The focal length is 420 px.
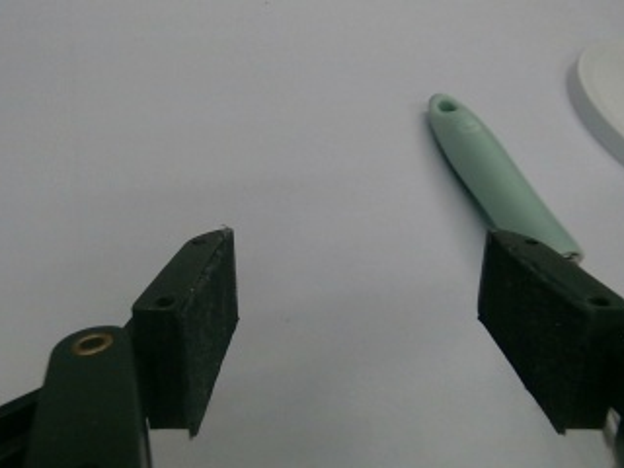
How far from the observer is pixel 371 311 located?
16.3cm

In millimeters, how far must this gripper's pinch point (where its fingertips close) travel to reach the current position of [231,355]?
60

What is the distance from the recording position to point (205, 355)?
0.078 m

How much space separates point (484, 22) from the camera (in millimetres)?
332

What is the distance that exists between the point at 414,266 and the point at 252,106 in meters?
0.121

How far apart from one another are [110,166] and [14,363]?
0.089 meters

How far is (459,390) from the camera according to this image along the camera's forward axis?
14.9 cm

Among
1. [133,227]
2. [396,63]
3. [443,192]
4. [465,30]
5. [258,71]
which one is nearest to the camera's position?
[133,227]

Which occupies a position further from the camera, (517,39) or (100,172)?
(517,39)

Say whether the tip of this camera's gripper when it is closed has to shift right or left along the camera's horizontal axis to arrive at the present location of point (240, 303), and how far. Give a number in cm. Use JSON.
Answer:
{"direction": "left", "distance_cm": 3.7}

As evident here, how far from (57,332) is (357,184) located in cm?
13.6

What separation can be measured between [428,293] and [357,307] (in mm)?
31

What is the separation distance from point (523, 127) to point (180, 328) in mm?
251

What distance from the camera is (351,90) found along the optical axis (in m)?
0.248

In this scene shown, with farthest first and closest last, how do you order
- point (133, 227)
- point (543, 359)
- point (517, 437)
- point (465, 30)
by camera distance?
point (465, 30), point (133, 227), point (517, 437), point (543, 359)

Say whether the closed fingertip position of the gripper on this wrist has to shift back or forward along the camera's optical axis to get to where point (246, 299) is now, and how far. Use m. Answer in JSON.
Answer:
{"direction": "forward", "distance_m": 0.045}

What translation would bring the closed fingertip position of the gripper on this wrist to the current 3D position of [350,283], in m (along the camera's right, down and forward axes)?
(0.005, 0.012, 0.056)

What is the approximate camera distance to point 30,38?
0.766 feet

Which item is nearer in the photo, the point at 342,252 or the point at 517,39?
the point at 342,252

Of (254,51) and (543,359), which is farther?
(254,51)

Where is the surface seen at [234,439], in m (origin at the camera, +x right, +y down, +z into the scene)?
(-0.024, 0.063, 0.129)

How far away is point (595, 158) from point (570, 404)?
225 millimetres

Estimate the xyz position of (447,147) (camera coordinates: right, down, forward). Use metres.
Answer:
(0.068, -0.044, 0.212)

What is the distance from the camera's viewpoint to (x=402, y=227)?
191mm

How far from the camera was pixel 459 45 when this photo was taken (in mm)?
302

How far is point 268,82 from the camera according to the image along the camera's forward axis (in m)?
0.241

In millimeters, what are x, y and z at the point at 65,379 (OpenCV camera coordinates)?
(-34, 20, 59)
